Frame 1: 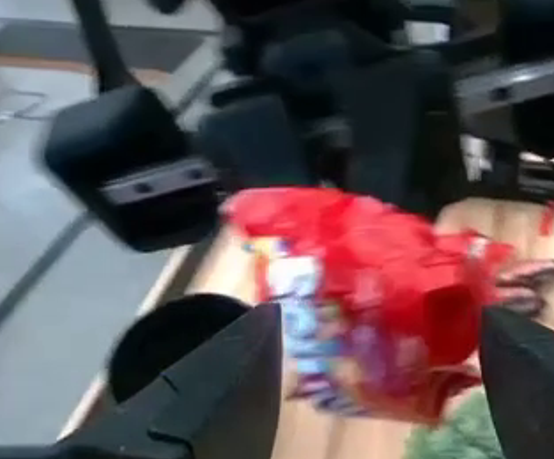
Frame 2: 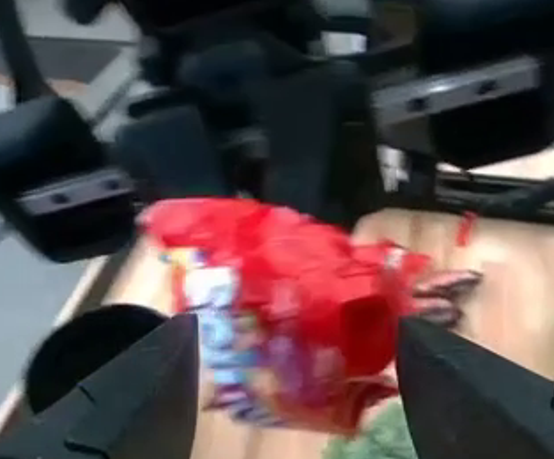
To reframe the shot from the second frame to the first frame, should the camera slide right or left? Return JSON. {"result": "left"}
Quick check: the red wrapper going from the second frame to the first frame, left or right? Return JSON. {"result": "right"}
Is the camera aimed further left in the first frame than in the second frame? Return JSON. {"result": "yes"}
